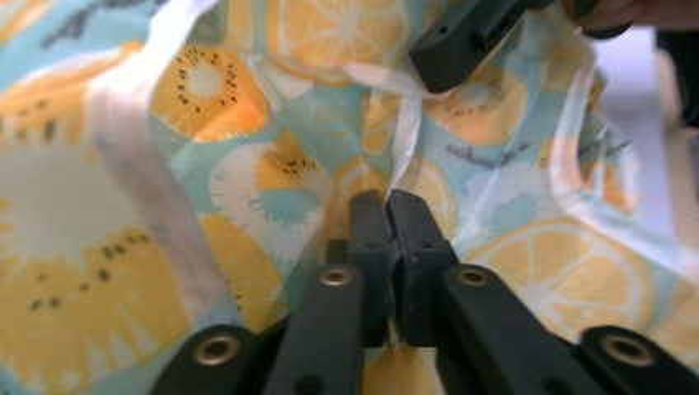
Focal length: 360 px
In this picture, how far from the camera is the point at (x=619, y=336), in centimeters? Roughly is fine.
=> 6 centimeters
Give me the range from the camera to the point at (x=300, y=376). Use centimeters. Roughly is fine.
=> 5 centimeters
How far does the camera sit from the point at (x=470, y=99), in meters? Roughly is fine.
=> 0.20 meters
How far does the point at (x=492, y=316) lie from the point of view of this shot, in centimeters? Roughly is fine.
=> 6 centimeters
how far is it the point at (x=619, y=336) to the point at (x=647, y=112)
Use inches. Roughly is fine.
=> 11 inches
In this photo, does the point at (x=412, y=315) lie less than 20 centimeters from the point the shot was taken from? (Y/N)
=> Y
